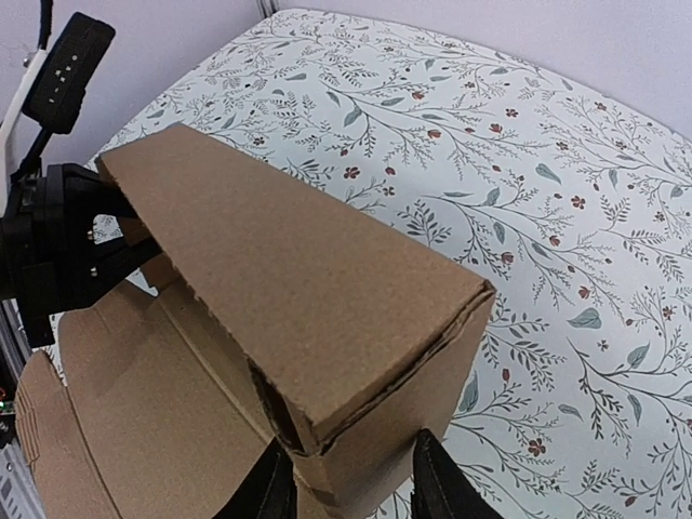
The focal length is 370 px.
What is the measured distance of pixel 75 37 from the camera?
106 millimetres

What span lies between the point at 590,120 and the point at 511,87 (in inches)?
4.45

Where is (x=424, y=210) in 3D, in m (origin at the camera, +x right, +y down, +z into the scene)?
(0.071, -0.044, 0.336)

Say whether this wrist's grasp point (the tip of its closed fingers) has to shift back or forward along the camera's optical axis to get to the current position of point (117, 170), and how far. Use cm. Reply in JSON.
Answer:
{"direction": "forward", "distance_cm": 3.5}

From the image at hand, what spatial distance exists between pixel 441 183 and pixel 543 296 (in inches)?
5.74

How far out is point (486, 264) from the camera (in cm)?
30.2

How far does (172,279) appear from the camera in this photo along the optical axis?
8.44 inches

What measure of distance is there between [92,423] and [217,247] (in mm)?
169

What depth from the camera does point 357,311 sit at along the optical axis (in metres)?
0.072

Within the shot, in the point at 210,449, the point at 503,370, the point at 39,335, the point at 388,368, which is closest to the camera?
the point at 388,368

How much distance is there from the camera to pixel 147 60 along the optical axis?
0.503 m

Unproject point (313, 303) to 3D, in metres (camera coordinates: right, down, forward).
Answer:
(-0.007, 0.009, 0.074)

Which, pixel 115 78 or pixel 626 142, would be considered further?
pixel 115 78

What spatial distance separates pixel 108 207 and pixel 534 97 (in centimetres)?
47.1

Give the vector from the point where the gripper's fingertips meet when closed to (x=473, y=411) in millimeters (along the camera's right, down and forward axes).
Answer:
(91, 61, 152)

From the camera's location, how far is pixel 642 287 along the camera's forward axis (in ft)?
0.875

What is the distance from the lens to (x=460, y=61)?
1.492 ft

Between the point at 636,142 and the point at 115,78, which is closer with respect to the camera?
the point at 636,142

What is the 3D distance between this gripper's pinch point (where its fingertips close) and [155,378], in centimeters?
13.7

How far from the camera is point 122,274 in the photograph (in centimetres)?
16.9

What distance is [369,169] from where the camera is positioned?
1.212 ft

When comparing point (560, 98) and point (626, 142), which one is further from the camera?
point (560, 98)

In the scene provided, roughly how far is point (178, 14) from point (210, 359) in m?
0.621

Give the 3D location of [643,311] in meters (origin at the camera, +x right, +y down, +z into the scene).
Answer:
(0.267, 0.049, 0.256)

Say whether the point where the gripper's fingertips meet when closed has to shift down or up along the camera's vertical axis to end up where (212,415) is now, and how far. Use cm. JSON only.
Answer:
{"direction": "down", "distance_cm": 2.5}

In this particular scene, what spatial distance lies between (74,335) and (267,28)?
610 mm

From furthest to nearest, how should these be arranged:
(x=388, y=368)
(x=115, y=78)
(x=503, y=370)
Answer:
1. (x=115, y=78)
2. (x=503, y=370)
3. (x=388, y=368)
